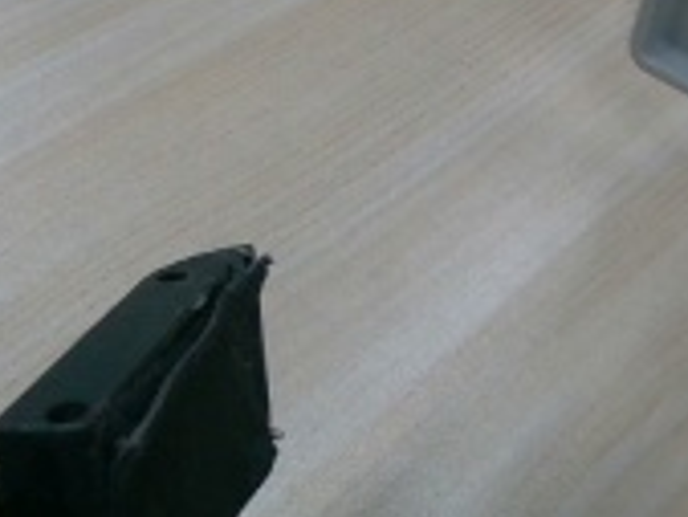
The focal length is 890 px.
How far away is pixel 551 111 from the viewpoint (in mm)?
166

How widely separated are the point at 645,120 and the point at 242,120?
0.251ft

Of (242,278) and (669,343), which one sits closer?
(242,278)

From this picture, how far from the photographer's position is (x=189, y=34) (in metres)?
0.18

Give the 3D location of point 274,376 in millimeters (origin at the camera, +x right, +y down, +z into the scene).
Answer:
(-10, 18, 139)

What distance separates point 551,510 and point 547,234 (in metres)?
0.05

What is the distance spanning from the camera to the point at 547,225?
151 millimetres

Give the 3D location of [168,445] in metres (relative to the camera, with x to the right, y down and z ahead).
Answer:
(-0.013, 0.015, 0.075)

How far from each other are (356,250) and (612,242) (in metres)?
0.04

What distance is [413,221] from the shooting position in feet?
0.51

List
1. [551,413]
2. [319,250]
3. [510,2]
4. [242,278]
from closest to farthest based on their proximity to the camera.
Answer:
1. [242,278]
2. [551,413]
3. [319,250]
4. [510,2]

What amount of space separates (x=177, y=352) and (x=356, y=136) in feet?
0.31

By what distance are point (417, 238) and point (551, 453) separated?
1.73 inches

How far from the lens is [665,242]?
0.15 meters

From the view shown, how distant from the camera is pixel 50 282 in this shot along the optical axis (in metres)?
0.15

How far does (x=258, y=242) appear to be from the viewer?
0.506 ft

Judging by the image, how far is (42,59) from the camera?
0.597 ft

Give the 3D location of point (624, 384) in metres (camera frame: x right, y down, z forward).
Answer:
(0.044, 0.020, 0.133)

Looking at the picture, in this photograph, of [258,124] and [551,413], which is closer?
[551,413]

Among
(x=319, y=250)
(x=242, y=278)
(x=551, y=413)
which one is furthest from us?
(x=319, y=250)

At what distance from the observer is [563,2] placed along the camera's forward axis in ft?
0.60

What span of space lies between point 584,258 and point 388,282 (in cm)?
3.3

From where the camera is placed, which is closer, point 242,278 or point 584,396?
point 242,278
